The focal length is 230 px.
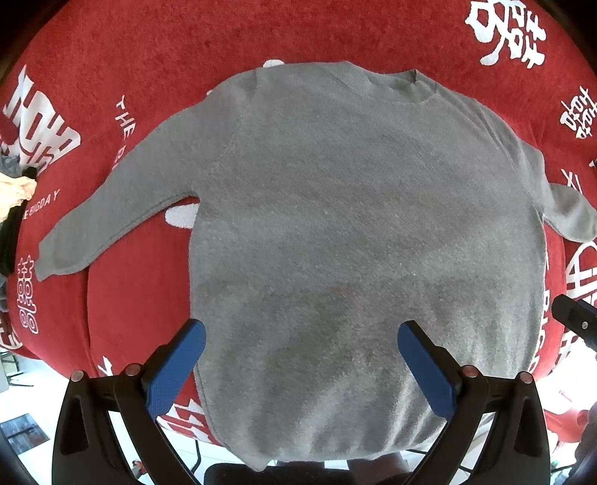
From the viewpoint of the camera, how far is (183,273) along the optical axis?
199 millimetres

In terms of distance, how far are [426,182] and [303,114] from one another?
142mm

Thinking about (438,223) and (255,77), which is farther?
(255,77)

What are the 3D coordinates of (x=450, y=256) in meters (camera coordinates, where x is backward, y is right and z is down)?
(-0.174, 0.136, 0.002)

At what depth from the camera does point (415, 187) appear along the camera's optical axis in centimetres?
18.8

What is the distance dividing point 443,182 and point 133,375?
267 mm

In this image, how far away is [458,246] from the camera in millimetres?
175

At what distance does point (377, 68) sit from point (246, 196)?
9.99 inches

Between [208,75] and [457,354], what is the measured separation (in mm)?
434

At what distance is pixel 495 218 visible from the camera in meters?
0.179

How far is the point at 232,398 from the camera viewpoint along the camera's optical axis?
6.63 inches

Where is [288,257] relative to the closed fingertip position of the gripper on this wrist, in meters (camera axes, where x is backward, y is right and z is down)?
(-0.052, -0.008, -0.032)

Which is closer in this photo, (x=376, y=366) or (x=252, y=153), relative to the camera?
(x=376, y=366)

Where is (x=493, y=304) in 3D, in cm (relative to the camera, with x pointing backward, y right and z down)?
(-16.4, 19.4, 5.1)

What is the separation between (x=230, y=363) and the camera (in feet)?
0.565

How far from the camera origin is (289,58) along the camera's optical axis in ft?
0.705

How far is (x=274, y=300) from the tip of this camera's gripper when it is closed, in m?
0.051

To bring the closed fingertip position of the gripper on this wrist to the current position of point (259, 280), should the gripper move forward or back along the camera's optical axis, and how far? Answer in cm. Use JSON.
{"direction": "forward", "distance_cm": 5.1}

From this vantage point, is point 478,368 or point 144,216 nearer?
point 478,368

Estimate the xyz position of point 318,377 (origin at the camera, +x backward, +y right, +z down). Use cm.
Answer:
(-16.3, 1.5, 9.8)

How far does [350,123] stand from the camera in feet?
0.669

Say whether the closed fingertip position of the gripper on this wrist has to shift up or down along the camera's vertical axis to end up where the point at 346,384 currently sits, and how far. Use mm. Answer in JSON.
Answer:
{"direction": "down", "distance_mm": 71}

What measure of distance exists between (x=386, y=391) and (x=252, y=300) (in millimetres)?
136

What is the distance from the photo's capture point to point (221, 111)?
217mm

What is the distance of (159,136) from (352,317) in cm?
30.5
